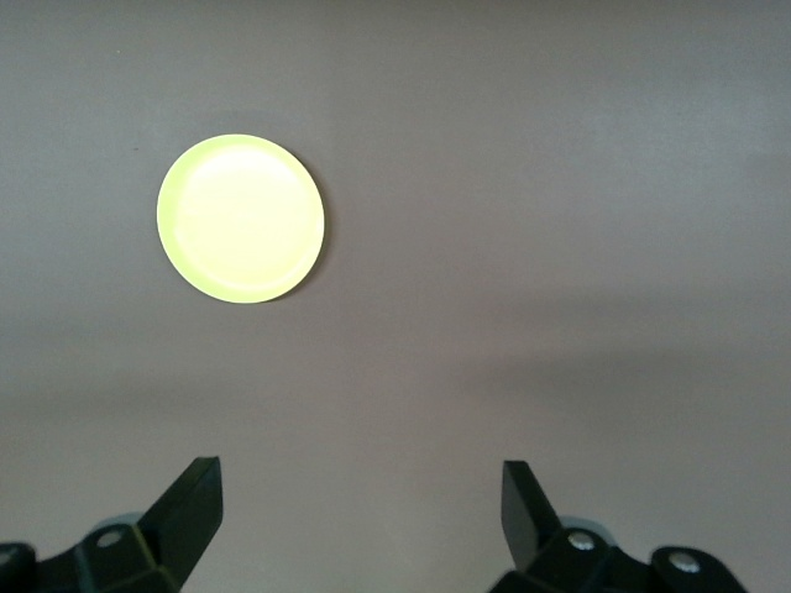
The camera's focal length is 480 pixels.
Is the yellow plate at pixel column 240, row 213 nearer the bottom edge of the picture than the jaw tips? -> No.
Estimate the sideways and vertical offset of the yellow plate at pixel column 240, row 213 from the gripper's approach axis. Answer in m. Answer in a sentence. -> The alignment correction needed for the yellow plate at pixel column 240, row 213 in the gripper's own frame is 0.162 metres left and 0.111 metres up.
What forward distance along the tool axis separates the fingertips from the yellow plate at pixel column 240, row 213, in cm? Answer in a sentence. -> In the pointing direction, the distance still to close between the jaws and the yellow plate at pixel column 240, row 213 is 38.7 centimetres.
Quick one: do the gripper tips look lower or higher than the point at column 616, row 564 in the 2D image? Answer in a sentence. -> The gripper tips are higher in the 2D image.
